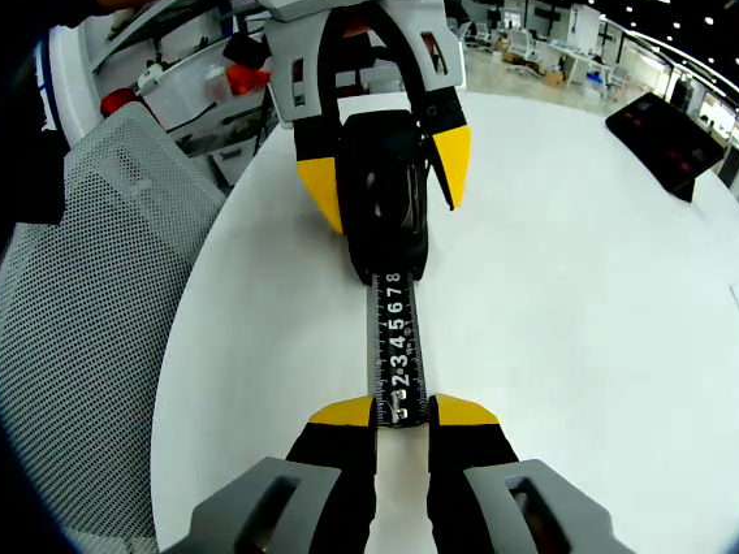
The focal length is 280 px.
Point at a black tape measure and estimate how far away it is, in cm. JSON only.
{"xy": [398, 388], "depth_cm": 11.8}
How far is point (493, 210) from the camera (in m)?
0.214
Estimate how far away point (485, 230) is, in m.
0.199
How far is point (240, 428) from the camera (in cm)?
11.2
